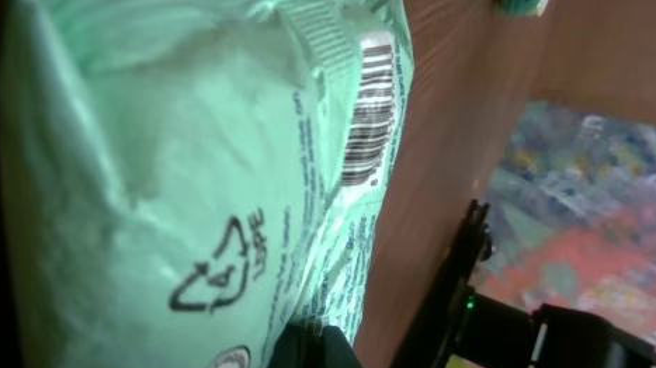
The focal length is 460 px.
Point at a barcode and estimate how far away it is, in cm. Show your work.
Location: (374, 108)
Opposite edges: (363, 183), (384, 34)
Span in pixels = √((384 - 363)² + (183 - 34)²) = 150 px
Actual span ≈ 2.8 cm
Distance = focal length × actual span / span in pixels = 460 × 2.8 / 150 = 8.6 cm
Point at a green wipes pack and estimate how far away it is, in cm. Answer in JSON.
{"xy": [205, 79], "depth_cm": 5.0}
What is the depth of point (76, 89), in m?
0.043
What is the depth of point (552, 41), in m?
0.751
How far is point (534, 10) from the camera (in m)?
0.250
